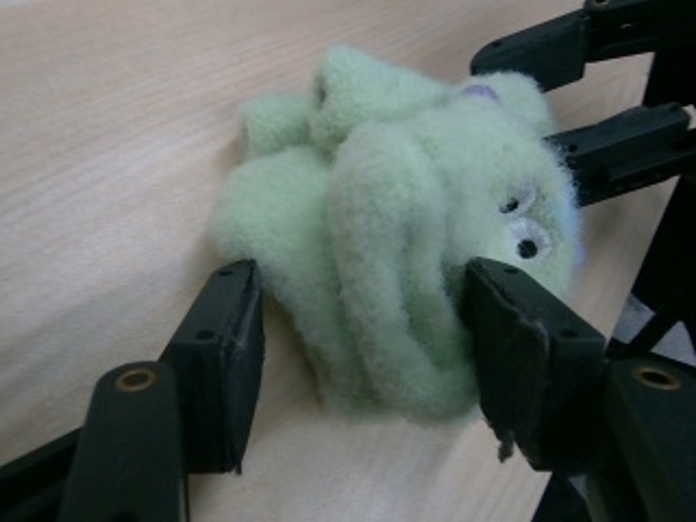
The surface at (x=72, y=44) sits 11.4 cm from the camera.
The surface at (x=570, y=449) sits 6.9 cm from the camera.
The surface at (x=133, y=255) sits 10.3 cm from the camera.
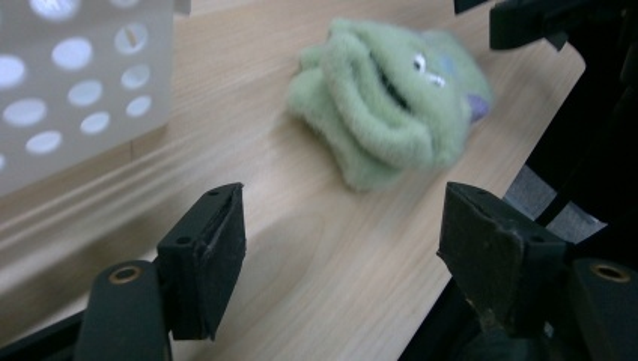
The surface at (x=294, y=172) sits 15.1 cm from the camera.
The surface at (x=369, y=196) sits 16.1 cm from the camera.
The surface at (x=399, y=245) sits 15.3 cm from the camera.
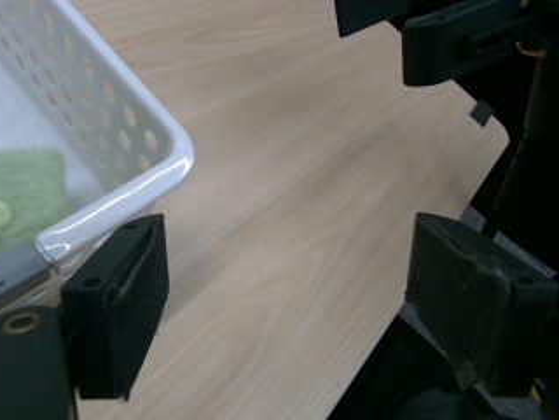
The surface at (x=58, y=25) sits 15.8 cm from the camera.
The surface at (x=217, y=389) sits 17.9 cm from the camera.
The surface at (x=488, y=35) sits 13.9 cm from the camera.
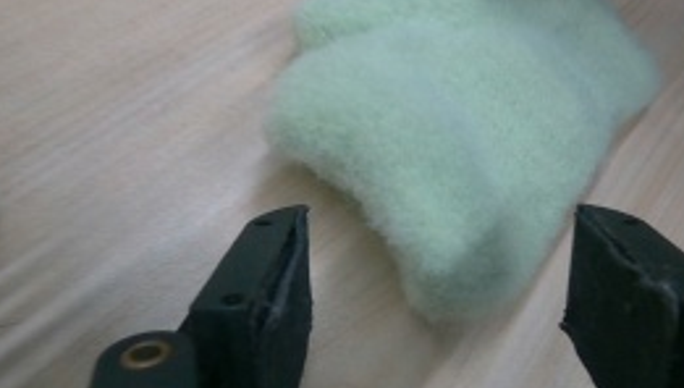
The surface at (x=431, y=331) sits 12.3 cm from the camera.
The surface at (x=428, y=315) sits 11.3 cm from the camera.
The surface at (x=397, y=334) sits 12.1 cm from the camera.
